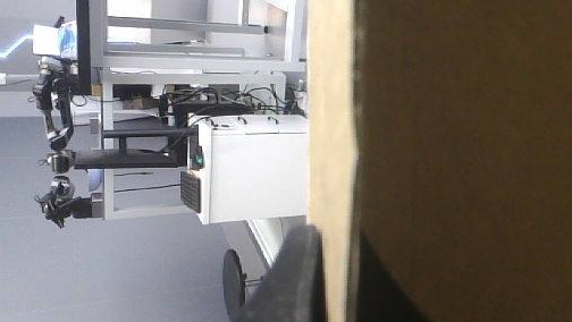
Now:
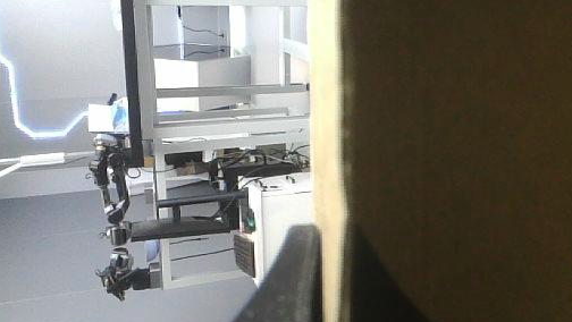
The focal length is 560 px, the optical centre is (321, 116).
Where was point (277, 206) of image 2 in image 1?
[228, 146]
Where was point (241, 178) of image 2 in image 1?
[191, 115]
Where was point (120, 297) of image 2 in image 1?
[60, 224]
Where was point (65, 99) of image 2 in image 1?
[7, 18]
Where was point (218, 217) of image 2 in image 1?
[165, 152]
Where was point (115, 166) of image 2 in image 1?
[59, 91]
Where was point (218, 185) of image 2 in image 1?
[167, 120]
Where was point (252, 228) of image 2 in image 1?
[200, 165]
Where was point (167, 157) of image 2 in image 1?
[115, 87]
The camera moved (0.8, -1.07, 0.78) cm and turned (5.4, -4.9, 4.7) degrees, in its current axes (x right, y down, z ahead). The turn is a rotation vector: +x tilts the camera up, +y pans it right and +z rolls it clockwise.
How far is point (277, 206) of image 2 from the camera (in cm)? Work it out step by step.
Match in image 1: (228, 146)
Lens distortion: small
With the camera's turn undone = (228, 146) rotated by (-5.4, 4.9, -4.7) degrees = (281, 204)
Shift in x = 281 - 277 = 4 px, too small to triangulate
Estimated depth ≈ 219.0 cm
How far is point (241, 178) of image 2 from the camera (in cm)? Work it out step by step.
Match in image 1: (191, 115)
Lens distortion: small
With the camera's turn undone = (191, 115) rotated by (-5.4, 4.9, -4.7) degrees = (243, 176)
Shift in x = 243 - 241 = 2 px, too small to triangulate
Estimated depth ≈ 249.7 cm
